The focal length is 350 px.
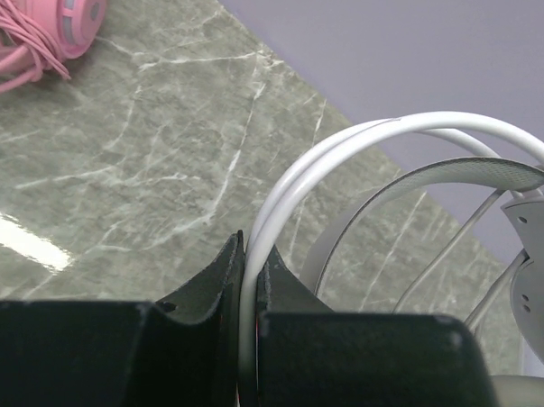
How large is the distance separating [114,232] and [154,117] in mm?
133

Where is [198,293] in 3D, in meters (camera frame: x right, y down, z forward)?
(-0.017, 0.021, 0.083)

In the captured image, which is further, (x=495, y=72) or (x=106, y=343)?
(x=495, y=72)

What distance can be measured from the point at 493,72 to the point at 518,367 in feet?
1.783

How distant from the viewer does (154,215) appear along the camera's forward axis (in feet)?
1.179

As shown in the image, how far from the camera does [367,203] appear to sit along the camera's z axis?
5.60 inches

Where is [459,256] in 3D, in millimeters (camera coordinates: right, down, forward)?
(331, 93, 622)

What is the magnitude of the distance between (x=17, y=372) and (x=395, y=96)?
523 mm

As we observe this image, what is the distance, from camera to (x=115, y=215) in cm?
33.9

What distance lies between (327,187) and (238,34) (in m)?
0.240

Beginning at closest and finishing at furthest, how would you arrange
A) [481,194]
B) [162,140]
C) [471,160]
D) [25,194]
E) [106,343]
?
1. [106,343]
2. [471,160]
3. [25,194]
4. [162,140]
5. [481,194]

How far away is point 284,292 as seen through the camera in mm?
86

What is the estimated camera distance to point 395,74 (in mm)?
460

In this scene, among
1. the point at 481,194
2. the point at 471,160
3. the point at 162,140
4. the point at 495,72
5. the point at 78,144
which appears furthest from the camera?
the point at 481,194

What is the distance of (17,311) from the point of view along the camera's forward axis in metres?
0.033

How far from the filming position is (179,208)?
1.227 feet

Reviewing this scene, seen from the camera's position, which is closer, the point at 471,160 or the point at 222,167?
the point at 471,160

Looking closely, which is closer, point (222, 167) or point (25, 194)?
point (25, 194)

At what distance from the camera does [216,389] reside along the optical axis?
66 millimetres

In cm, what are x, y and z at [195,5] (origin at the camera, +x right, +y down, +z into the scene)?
(-9.8, -25.2, 44.5)

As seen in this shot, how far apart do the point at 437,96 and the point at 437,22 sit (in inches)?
3.98

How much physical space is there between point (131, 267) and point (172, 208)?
7.3cm

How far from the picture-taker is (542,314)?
0.186 meters
